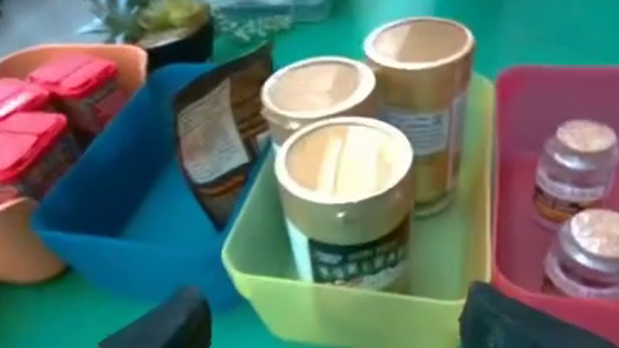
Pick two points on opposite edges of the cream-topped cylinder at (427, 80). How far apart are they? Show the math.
Physical size: about 11.7 cm
Endpoints: (413, 17), (453, 199)
Apparent size = sqrt((453 - 413)^2 + (199 - 17)^2) = 186 px
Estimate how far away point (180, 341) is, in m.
0.083
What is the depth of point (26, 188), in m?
0.305
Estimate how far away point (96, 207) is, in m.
0.337
